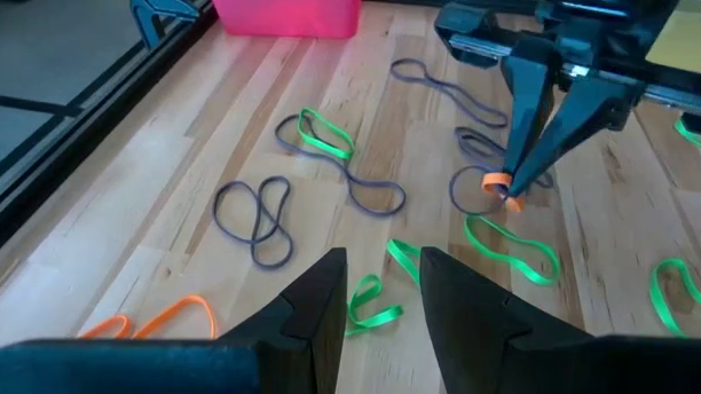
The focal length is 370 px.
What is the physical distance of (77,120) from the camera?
0.334 metres

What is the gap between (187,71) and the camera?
0.417 m

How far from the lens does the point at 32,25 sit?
7.713 ft

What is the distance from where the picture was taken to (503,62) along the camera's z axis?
0.224 m

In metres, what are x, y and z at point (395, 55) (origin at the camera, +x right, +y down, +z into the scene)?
(0.053, -0.166, 0.437)

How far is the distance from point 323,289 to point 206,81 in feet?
1.273

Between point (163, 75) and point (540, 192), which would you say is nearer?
point (540, 192)

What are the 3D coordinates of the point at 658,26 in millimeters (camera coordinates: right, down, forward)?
(161, -89, 192)

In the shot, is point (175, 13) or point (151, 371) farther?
point (175, 13)

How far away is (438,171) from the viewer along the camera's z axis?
0.316 metres

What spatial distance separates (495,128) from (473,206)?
103mm

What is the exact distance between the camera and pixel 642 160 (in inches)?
12.70

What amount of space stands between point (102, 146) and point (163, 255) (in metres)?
0.148

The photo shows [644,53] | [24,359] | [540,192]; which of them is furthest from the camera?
[540,192]

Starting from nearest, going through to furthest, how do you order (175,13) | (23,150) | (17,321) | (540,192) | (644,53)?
(644,53)
(17,321)
(540,192)
(175,13)
(23,150)

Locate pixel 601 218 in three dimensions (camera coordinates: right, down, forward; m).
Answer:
(0.195, 0.016, 0.283)

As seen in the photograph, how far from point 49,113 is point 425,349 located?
220.0 cm

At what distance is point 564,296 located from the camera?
24.2 cm

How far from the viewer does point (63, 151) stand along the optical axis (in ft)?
1.011

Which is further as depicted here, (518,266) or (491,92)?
(491,92)

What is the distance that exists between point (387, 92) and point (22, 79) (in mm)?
2421

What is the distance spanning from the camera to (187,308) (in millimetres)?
238

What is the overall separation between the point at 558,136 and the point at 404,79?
0.225 meters
